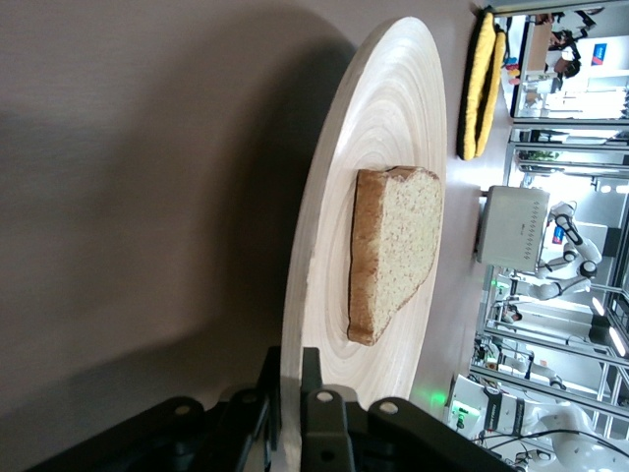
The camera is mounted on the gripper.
Question: Camera distance of pixel (36, 216)? Answer in a sentence.
Answer: Pixel (36, 216) sits 10.5 centimeters from the camera.

Question: Okay, the plate at (393, 118) versus pixel (175, 332): which one's closer to the camera? Answer in a sentence.
Answer: In this photo, of the plate at (393, 118) and pixel (175, 332), the one closer to the camera is pixel (175, 332).

Question: What distance is there between the plate at (393, 118) and pixel (311, 341)? Answer in a sentence.
Answer: The Euclidean distance from the plate at (393, 118) to pixel (311, 341) measures 15.7 centimeters.

Question: Could you estimate how far pixel (357, 312) is from the camera? Answer in a sentence.
Answer: Pixel (357, 312) is at a depth of 25.1 centimeters.

Question: which is nearer, pixel (311, 341) or pixel (52, 265)
Answer in a sentence.
Answer: Between pixel (311, 341) and pixel (52, 265), the one closer to the camera is pixel (52, 265).

Question: I'm wondering how far pixel (52, 265) is from pixel (374, 276). Answer in a sentence.
Answer: The actual distance between pixel (374, 276) and pixel (52, 265) is close to 17.6 centimeters.

Question: Could you estimate how far pixel (327, 249) is from the camera? Answer in a sentence.
Answer: Pixel (327, 249) is at a depth of 21.1 centimeters.

